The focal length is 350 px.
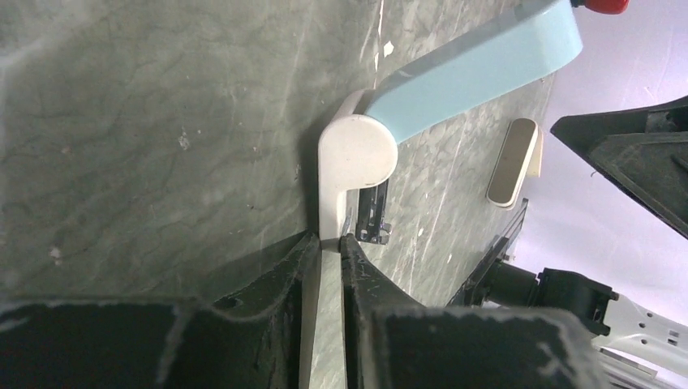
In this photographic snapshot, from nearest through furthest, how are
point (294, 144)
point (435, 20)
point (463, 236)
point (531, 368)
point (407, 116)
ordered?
point (531, 368)
point (407, 116)
point (294, 144)
point (435, 20)
point (463, 236)

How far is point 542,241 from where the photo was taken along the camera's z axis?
29.42 inches

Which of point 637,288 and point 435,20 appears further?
point 637,288

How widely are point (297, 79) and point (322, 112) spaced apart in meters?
0.019

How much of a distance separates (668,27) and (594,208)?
31.6 centimetres

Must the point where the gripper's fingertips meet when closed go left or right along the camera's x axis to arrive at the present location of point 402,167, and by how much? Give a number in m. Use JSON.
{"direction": "right", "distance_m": 0.041}

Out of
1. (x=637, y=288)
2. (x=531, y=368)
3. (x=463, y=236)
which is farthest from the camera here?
(x=637, y=288)

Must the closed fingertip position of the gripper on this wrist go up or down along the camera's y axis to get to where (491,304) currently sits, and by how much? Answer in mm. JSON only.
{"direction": "down", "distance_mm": 141}

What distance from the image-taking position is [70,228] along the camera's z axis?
77mm

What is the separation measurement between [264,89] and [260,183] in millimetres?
31

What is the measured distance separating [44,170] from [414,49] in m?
0.163

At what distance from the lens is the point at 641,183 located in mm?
181

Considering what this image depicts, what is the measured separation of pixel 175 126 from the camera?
90 millimetres

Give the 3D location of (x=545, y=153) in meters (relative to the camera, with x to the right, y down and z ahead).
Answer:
(0.408, -0.087, 0.700)

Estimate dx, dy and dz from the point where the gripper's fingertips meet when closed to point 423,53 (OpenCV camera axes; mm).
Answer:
(49, -94, 38)

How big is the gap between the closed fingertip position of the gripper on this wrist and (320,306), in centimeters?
4.5

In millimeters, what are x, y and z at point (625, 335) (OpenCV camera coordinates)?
(340, 167, 416)

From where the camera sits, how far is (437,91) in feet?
0.326

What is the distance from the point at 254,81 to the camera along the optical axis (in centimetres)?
10.6

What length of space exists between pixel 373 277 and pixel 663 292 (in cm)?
81.0

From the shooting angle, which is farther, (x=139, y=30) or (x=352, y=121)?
(x=352, y=121)

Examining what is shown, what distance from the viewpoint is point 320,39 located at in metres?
0.123

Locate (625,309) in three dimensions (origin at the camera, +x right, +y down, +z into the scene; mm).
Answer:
(352, 140, 431)

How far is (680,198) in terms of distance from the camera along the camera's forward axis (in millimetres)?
178

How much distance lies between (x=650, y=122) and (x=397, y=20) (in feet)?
0.610

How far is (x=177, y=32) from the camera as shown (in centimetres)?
8.4

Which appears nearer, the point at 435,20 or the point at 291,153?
the point at 291,153
